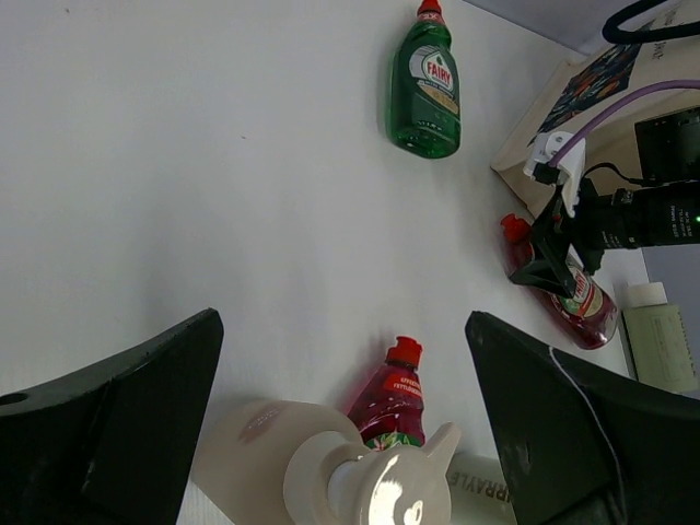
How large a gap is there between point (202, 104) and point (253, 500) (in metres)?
0.32

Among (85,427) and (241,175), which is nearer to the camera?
(85,427)

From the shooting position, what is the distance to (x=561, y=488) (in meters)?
0.09

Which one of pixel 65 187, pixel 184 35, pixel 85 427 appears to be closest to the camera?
pixel 85 427

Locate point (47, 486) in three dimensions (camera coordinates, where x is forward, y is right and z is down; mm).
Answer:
(64, -46, 33)

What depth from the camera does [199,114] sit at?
14.63 inches

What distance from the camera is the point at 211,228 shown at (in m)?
0.36

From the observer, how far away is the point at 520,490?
0.11 meters

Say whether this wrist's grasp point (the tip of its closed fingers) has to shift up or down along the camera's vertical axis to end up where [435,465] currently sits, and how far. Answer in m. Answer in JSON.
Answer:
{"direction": "down", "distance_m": 0.062}

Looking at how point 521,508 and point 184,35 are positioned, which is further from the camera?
point 184,35

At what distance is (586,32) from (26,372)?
904 millimetres

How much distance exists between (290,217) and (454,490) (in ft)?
0.98

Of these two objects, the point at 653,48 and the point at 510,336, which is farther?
the point at 653,48

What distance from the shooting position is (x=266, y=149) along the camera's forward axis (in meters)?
0.40

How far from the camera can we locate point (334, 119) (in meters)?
0.45

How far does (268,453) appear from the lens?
22.5 centimetres

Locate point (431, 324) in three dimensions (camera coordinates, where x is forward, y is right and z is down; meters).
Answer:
(0.455, 0.085, 0.062)

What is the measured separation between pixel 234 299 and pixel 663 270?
789 mm

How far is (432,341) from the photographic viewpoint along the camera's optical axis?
0.45 m

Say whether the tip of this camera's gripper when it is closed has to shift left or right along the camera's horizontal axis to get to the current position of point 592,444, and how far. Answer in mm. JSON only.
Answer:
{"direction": "right", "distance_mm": 45}

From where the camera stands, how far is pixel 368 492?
0.16m

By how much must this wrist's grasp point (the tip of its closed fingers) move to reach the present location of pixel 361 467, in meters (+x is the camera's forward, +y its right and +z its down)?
(0.017, 0.006, 0.060)

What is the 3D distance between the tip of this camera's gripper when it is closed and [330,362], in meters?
0.25

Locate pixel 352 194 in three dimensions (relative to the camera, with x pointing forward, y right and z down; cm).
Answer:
(43.8, 0.1, -7.4)

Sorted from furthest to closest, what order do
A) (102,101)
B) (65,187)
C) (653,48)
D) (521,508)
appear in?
(653,48)
(102,101)
(65,187)
(521,508)

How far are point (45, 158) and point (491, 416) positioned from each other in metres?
0.34

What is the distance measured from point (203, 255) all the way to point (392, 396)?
19.5 cm
